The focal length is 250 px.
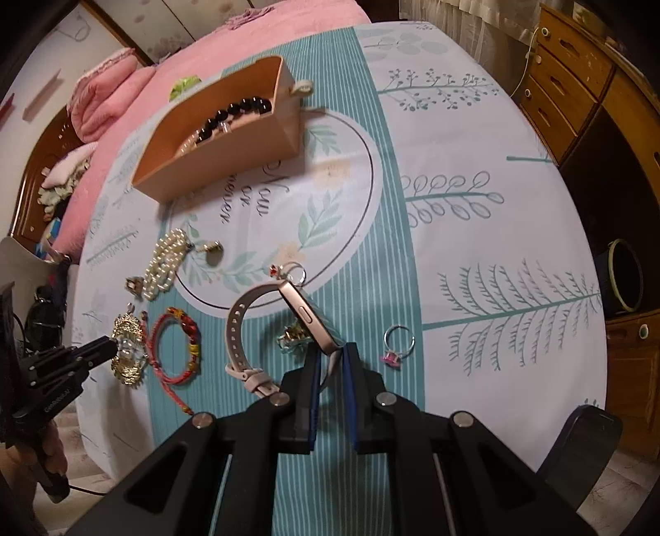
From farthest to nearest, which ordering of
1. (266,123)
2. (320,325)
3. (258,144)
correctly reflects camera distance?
(258,144), (266,123), (320,325)

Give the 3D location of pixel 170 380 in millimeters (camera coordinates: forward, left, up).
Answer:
(163, 129, -78)

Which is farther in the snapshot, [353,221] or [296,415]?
[353,221]

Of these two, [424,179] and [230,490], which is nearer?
[230,490]

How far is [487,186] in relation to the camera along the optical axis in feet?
0.454

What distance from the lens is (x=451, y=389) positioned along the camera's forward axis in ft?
0.392

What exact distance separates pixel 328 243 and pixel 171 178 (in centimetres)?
16.5

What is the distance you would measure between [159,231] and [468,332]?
0.281m

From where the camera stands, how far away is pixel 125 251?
22.8cm

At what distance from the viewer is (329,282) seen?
15.2cm

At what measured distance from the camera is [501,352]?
0.380 ft

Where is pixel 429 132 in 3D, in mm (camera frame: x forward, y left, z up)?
(159, -76, 117)

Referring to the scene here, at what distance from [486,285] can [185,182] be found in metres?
0.256

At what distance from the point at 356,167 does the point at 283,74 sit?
0.117 metres

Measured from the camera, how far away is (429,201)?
0.147m

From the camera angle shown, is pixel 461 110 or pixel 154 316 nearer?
pixel 461 110

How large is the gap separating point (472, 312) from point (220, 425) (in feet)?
0.438

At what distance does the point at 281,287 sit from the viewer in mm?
121

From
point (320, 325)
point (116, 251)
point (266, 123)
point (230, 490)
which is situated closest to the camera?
point (230, 490)

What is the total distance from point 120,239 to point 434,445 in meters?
0.369

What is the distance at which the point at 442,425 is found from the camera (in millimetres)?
68

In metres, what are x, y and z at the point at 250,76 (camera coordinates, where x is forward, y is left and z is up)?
(0.195, 0.087, 0.226)

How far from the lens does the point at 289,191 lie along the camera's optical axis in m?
0.176
